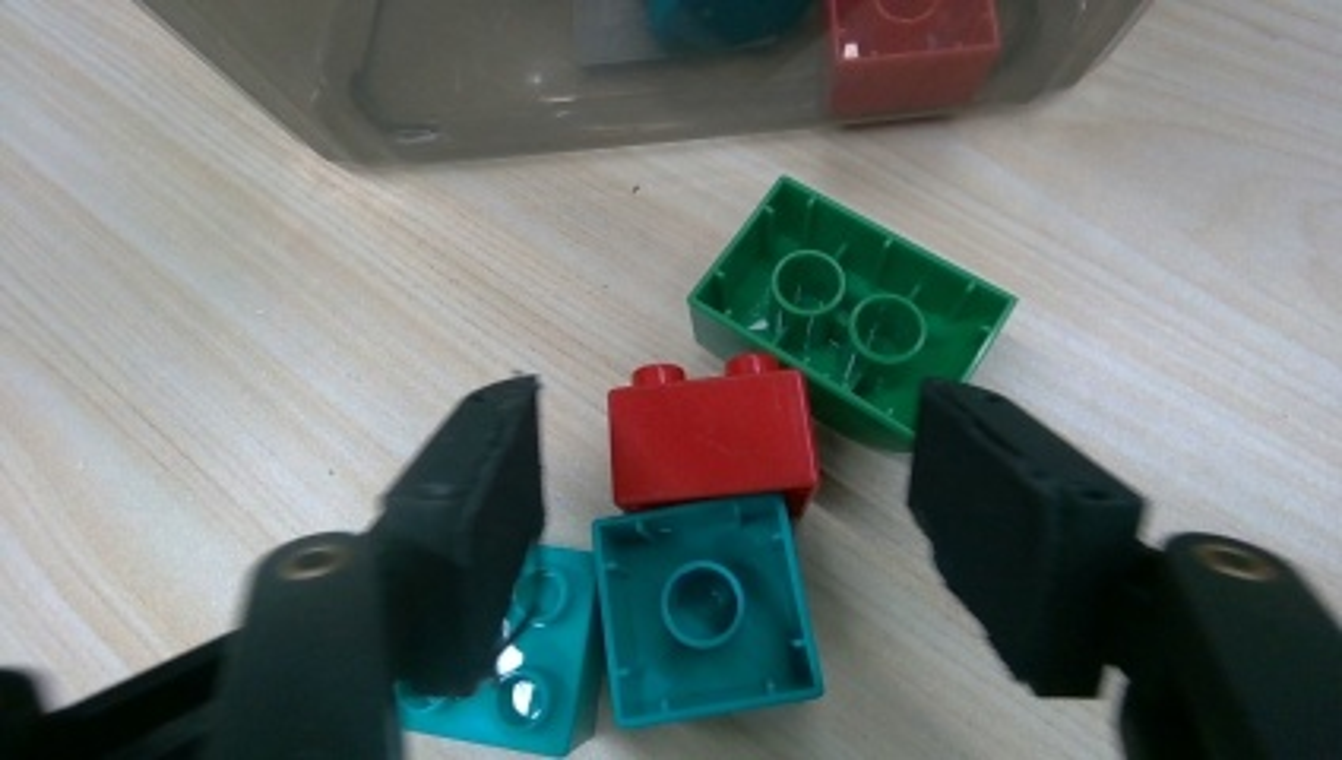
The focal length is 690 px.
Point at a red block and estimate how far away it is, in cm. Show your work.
Location: (713, 441)
Edge pixels: (612, 433), (815, 433)
Apparent size = 815 − 612 = 203 px
Physical size ≈ 3.2 cm
Distance = focal length × physical size ÷ apparent size = 690 × 3.2 ÷ 203 = 10.9 cm
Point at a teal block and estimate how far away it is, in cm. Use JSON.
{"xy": [707, 612], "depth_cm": 11.1}
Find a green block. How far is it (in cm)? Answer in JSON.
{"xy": [852, 311], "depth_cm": 12.9}
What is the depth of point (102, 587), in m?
0.14
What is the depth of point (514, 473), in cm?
8.4
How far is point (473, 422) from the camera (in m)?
0.09
